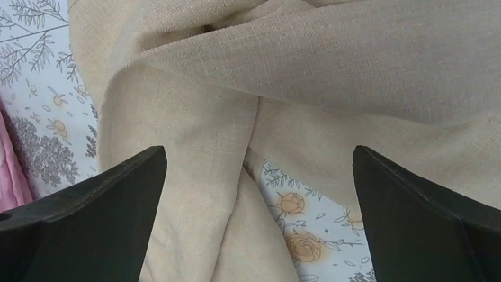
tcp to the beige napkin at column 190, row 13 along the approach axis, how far approx. 0.06 meters
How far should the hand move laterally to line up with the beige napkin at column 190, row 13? 0.03 meters left
